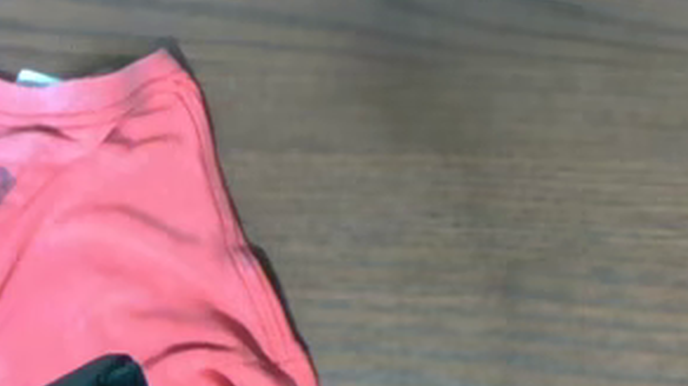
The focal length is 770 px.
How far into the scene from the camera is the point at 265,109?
41.6 centimetres

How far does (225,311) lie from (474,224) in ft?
0.415

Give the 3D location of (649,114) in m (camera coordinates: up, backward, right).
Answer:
(0.042, -0.391, 0.164)

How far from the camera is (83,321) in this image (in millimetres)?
398

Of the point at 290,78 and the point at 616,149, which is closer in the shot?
the point at 616,149

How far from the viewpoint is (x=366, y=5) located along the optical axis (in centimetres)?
42.2

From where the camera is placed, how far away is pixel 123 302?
0.397 metres

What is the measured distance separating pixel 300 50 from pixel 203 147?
0.071m

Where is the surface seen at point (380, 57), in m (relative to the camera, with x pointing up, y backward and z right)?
(0.073, -0.414, 0.020)

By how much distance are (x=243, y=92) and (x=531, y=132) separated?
15.3 cm

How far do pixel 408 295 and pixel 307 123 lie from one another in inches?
4.08

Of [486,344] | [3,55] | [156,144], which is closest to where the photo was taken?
[486,344]

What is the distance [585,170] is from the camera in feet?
1.275

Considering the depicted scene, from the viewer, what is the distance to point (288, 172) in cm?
40.7

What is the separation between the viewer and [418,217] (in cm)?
39.4

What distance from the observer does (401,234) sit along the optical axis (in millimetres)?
393

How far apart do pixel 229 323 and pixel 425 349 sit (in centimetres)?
9.3

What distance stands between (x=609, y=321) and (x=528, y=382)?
0.164 ft

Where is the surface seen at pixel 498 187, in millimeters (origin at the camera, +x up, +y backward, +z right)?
(3, -392, 80)

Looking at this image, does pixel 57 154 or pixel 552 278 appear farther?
pixel 57 154

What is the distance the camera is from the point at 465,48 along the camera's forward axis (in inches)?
16.16

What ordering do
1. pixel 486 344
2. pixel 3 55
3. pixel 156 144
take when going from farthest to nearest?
pixel 3 55, pixel 156 144, pixel 486 344

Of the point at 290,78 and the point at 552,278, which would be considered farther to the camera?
the point at 290,78
